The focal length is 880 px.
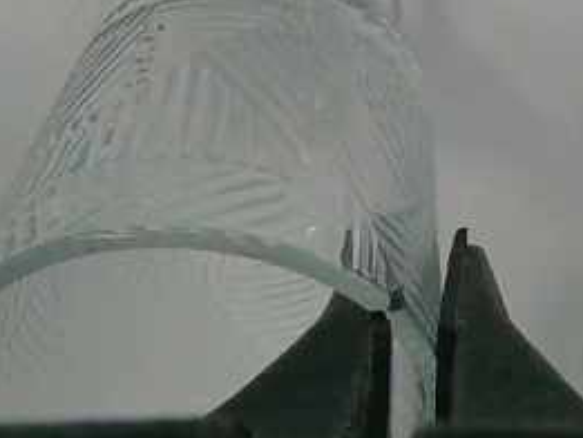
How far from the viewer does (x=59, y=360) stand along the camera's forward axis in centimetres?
14.9

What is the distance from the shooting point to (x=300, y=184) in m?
0.12

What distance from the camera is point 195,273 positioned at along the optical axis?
16.8cm

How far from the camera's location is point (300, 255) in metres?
0.11

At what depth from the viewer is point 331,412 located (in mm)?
82

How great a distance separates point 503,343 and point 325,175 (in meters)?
0.03

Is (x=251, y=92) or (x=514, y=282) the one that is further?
(x=514, y=282)

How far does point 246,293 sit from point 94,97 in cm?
5.4

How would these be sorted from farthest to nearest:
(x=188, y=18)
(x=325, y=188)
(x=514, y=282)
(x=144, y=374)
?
(x=514, y=282) → (x=144, y=374) → (x=188, y=18) → (x=325, y=188)

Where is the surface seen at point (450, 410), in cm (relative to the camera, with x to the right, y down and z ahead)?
(1.5, 1.8, 8.1)

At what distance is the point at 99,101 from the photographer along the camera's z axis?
13.0 centimetres

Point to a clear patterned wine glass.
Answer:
(224,186)

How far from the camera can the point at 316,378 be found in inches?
3.60

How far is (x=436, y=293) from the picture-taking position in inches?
4.74

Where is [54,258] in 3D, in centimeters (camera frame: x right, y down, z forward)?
(-2.7, 0.4, 11.1)

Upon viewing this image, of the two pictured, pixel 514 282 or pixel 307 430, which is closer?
pixel 307 430

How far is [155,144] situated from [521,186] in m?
0.16

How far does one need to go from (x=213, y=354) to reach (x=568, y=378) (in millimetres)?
159
